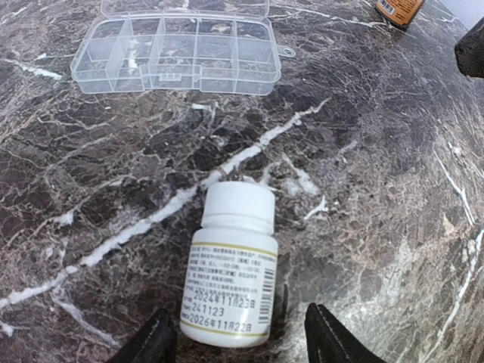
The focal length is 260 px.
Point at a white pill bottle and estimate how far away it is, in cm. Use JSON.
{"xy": [231, 265], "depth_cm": 8.2}
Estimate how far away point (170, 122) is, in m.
0.14
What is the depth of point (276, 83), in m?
0.16
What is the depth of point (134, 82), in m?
0.14
